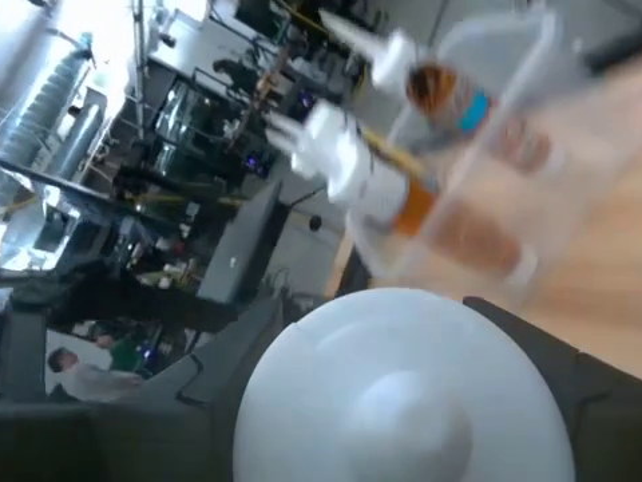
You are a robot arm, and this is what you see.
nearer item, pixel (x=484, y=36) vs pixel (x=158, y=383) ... pixel (x=158, y=383)
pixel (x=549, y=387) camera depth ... 6.7 cm
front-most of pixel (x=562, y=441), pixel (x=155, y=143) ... pixel (x=562, y=441)
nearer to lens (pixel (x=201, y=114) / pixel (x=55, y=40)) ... pixel (x=55, y=40)
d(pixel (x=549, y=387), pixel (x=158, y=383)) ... 6.0 cm
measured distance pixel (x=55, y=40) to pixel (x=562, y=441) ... 505.9 cm
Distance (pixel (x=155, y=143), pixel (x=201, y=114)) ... 61.4 cm
